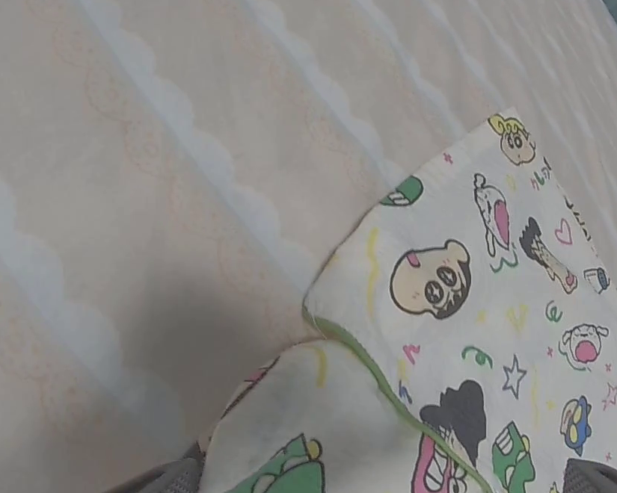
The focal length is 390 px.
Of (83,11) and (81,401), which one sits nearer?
(81,401)

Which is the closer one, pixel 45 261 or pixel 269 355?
pixel 45 261

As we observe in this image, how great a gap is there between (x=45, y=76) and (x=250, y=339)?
0.436 feet

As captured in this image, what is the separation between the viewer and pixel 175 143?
0.15 m

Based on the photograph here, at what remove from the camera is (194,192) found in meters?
0.15

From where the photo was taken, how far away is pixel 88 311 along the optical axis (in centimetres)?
12.3

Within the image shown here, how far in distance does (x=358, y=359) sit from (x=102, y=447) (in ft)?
0.32

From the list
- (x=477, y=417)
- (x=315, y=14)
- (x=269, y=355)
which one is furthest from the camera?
(x=315, y=14)

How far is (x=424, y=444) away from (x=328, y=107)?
0.17 metres

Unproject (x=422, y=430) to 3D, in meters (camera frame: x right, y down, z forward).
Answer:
(0.050, 0.083, 0.156)

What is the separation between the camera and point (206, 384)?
132 millimetres

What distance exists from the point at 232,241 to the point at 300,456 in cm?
8.6

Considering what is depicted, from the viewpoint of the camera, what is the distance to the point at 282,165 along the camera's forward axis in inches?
6.85

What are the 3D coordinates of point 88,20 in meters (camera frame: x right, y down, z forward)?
(-0.099, -0.099, 0.151)

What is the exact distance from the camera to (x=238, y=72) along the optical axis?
7.01 inches

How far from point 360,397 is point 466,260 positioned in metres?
0.09

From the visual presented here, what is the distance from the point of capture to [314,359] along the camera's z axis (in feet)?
0.47

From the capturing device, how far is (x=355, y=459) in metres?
0.14

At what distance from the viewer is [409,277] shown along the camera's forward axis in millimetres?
166

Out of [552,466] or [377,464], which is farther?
[552,466]

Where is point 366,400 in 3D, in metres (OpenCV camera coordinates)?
(0.022, 0.063, 0.149)

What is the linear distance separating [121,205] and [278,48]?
0.11m

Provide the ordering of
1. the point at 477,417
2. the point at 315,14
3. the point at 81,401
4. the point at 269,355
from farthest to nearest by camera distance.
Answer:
the point at 315,14 > the point at 477,417 > the point at 269,355 > the point at 81,401
